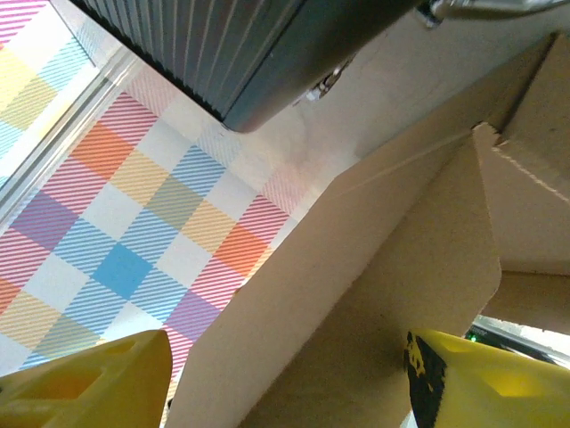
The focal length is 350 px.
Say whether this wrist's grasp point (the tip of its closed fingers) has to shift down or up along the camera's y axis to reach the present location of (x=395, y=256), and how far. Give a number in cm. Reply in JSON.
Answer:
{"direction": "up", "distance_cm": 2.3}

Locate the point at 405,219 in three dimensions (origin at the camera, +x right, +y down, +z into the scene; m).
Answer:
(0.038, 0.001, 0.107)

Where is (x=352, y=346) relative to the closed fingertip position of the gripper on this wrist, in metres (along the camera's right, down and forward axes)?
(0.019, 0.003, 0.007)

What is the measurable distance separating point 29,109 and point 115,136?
166mm

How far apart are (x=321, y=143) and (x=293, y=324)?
202 millimetres

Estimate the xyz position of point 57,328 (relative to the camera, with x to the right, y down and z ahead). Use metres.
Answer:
(-0.445, 0.225, 0.690)

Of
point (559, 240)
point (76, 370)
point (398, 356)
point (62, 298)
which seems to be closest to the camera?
point (76, 370)

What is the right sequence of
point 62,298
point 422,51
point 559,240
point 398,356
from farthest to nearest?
point 62,298 > point 559,240 > point 422,51 > point 398,356

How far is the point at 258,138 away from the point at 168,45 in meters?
0.275

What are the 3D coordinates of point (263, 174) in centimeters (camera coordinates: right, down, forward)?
(-2.7, -6.2, 53.4)

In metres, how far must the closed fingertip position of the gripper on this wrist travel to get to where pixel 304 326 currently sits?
0.015

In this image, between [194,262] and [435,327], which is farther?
[194,262]

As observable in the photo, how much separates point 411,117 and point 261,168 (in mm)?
342

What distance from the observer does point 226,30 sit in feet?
0.278

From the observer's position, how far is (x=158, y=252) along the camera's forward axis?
732mm

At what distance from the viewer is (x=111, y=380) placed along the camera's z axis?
66 millimetres

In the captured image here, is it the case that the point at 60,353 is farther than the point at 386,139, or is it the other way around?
the point at 60,353

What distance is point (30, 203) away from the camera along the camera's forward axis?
0.675 m

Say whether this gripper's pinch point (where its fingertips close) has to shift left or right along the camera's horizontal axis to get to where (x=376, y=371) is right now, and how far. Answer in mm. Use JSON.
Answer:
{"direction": "right", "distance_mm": 26}

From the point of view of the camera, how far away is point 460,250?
0.370 ft

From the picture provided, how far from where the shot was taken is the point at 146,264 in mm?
727

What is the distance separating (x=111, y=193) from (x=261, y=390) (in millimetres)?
705

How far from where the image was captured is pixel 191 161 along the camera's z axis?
0.745 meters

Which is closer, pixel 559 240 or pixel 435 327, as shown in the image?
pixel 435 327

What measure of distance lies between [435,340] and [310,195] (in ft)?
1.296

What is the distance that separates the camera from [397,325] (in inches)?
4.12

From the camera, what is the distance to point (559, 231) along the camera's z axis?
0.631ft
